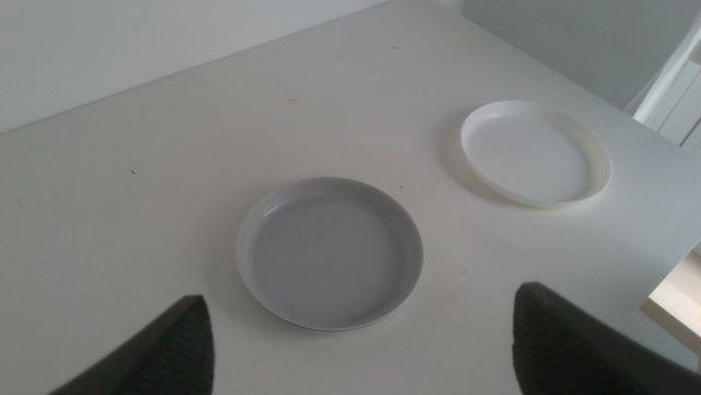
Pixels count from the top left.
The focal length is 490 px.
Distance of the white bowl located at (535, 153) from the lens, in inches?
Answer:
25.1 in
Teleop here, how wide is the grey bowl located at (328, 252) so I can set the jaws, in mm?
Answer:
182 mm
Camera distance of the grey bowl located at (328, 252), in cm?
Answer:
50.0 cm
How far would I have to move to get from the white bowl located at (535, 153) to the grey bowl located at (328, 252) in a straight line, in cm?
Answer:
31.3 cm
